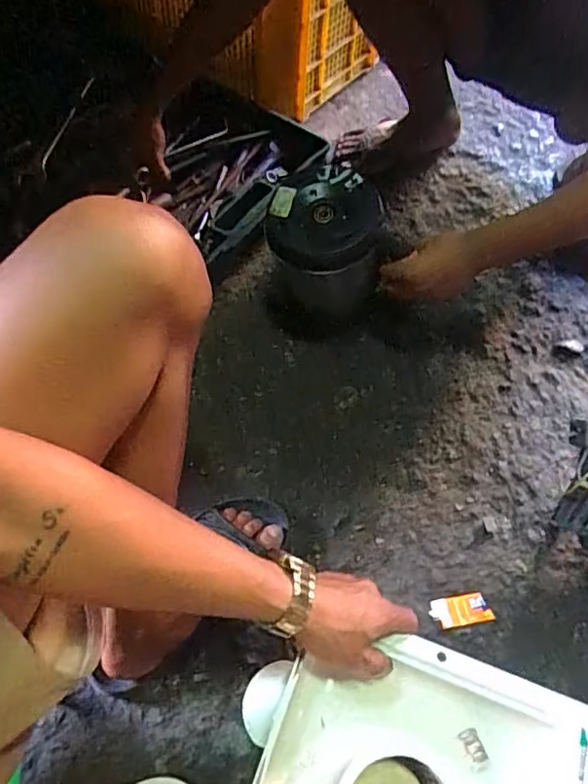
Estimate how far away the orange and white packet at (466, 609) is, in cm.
70.5
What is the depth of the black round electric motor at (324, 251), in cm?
75.7
